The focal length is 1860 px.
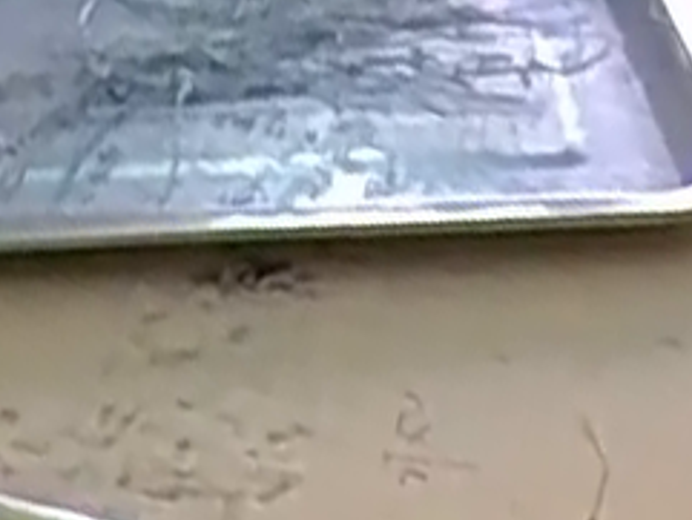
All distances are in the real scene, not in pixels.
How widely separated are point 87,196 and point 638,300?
0.545 feet

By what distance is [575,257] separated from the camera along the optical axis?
0.545 m

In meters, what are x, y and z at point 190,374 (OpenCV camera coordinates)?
(-0.042, 0.031, 0.510)

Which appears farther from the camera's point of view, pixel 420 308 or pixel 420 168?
pixel 420 168

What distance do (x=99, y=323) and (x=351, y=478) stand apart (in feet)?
0.292

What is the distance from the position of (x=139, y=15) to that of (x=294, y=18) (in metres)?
0.052

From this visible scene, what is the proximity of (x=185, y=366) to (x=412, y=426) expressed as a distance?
0.215 feet

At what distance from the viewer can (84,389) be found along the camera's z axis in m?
0.507

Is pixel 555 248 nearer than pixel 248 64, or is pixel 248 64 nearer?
pixel 555 248

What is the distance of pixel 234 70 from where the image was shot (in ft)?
2.029

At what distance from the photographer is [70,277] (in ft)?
1.737

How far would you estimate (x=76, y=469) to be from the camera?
482mm

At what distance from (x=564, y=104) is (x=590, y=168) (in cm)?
3.7

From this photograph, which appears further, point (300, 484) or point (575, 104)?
point (575, 104)

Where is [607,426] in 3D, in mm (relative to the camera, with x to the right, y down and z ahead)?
(70, 45, 495)

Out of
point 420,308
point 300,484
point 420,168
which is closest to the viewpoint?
point 300,484

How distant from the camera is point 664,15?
2.074 ft

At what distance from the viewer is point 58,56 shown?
61.7cm

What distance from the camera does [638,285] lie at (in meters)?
0.536

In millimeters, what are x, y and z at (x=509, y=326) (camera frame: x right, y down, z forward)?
(46, 19, 521)

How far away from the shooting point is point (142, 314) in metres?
0.524

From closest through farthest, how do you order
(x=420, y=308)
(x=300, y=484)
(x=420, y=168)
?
(x=300, y=484) → (x=420, y=308) → (x=420, y=168)

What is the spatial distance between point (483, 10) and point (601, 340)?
181 millimetres
